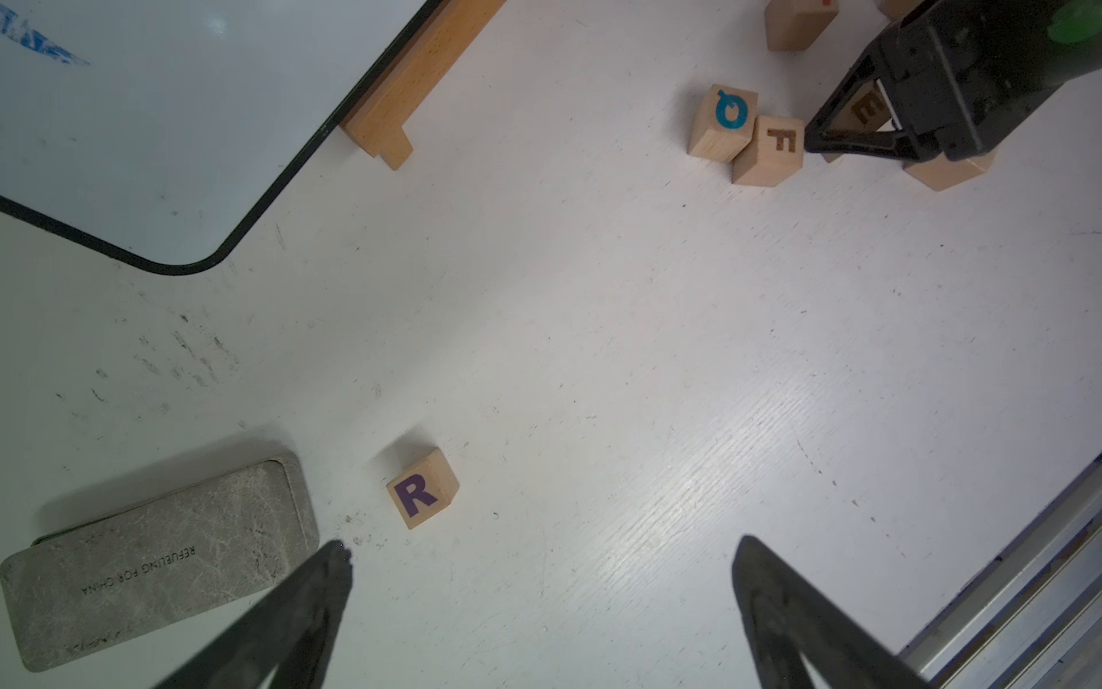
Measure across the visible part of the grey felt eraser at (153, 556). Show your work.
True span ≈ 6.6 cm
Edge pixels: (135, 507), (177, 622)
Span in pixels = √((177 − 135)² + (622 − 507)²) = 122 px
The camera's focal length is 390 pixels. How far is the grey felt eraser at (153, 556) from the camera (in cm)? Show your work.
Depth = focal length × true span / span in pixels = 390 × 6.6 / 122 = 21.1 cm
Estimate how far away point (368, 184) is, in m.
0.265
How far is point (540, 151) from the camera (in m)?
0.268
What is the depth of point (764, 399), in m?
0.264
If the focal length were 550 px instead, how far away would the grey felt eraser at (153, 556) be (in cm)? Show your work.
Depth = focal length × true span / span in pixels = 550 × 6.6 / 122 = 29.8 cm
